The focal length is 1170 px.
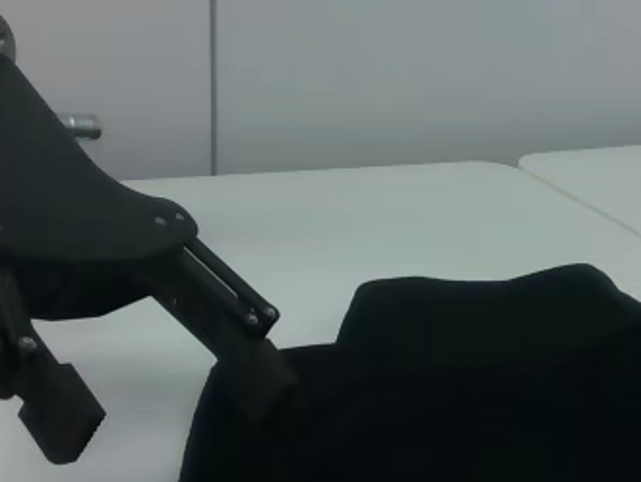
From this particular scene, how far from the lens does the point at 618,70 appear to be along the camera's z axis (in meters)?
0.879

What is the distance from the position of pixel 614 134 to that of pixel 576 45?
0.085 metres

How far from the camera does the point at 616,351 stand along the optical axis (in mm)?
512

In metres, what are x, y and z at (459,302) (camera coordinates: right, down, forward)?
(0.066, 0.029, 0.555)

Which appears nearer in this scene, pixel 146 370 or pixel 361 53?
pixel 146 370

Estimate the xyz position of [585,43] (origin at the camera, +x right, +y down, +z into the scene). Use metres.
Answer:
(0.194, -0.144, 0.861)

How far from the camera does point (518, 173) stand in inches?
31.16

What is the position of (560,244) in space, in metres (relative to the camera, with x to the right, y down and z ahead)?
(0.136, 0.002, 0.660)

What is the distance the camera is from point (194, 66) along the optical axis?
768mm

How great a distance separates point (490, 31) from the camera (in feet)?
2.726

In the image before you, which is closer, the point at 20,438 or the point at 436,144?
the point at 20,438

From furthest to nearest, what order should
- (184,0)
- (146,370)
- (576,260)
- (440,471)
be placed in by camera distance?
(184,0) → (576,260) → (146,370) → (440,471)

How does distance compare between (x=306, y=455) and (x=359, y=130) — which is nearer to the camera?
(x=306, y=455)

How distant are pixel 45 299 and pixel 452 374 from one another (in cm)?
19.1

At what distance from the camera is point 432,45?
0.819 m

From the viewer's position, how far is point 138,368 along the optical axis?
19.63 inches

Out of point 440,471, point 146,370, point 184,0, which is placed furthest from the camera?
point 184,0

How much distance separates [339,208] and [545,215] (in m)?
0.125

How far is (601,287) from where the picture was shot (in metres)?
0.568

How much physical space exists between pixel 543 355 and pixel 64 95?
0.378 m

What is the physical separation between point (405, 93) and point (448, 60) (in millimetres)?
38

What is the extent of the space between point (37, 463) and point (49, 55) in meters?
0.374

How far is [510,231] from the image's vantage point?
67.9cm
